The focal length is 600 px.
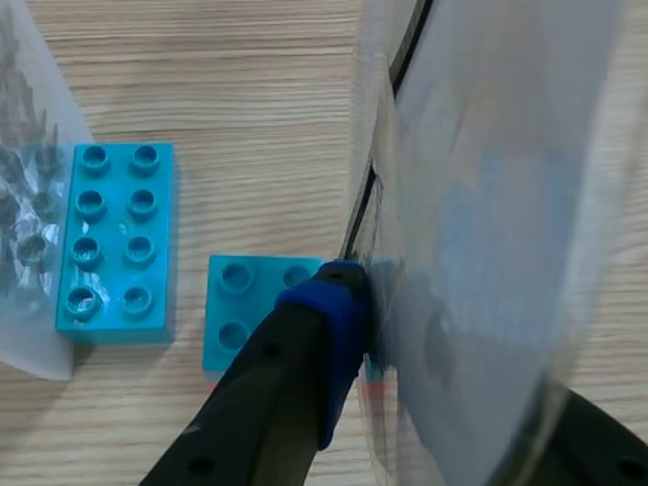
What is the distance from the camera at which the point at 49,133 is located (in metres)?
0.168

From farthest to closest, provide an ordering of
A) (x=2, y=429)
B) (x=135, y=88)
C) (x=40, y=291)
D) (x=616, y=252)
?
(x=135, y=88) > (x=616, y=252) > (x=2, y=429) > (x=40, y=291)

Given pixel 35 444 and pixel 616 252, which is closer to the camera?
pixel 35 444

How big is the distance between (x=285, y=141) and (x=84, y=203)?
0.076 metres

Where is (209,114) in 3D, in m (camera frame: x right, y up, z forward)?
(-0.043, 0.049, 0.227)

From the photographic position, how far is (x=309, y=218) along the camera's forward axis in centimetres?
21.1

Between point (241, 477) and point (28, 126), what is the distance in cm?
11.8

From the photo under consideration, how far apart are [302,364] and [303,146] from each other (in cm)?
12.9

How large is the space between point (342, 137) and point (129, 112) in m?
0.081

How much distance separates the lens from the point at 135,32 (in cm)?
24.2

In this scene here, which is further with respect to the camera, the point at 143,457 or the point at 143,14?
the point at 143,14

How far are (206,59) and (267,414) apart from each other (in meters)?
0.181

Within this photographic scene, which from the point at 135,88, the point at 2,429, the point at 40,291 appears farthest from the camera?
the point at 135,88

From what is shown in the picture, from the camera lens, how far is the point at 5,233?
0.141 meters

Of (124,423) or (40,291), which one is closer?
(40,291)

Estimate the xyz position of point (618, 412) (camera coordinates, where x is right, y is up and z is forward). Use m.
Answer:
(0.094, -0.054, 0.188)

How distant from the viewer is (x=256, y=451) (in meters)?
0.083

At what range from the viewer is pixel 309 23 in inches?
9.69

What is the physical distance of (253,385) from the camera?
0.098 metres

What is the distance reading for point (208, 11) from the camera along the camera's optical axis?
0.247 meters

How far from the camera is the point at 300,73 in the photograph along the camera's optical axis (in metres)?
0.236

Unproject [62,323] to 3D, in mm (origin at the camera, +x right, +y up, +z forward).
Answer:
(-75, -23, 170)

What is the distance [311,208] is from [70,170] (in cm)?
8.0
